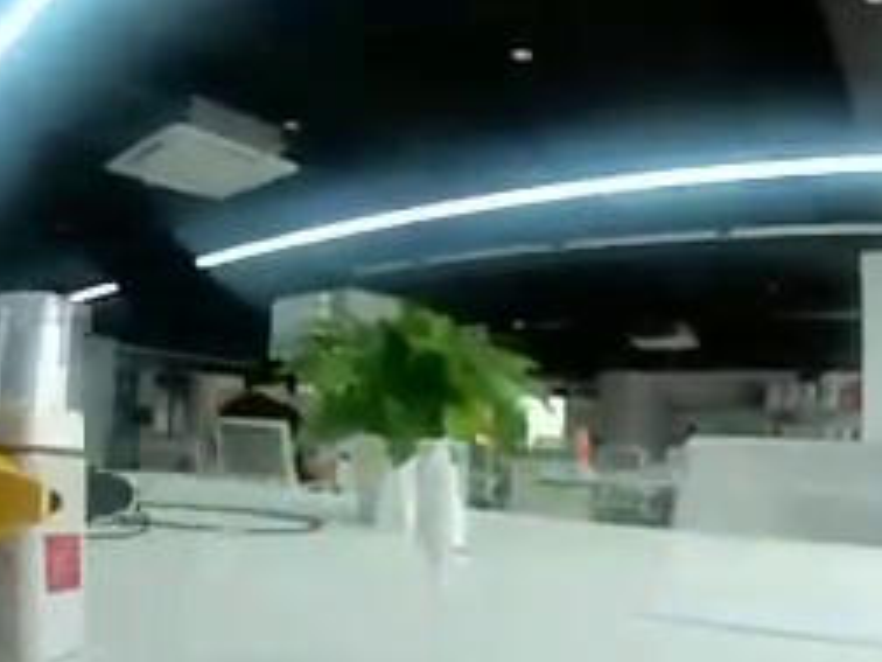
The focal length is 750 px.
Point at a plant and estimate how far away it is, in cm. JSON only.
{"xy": [411, 380], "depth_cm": 95.8}
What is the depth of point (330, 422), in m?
0.98
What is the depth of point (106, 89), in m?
3.05
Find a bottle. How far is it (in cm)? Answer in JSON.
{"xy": [29, 583], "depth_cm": 16.1}
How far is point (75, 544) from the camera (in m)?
0.18
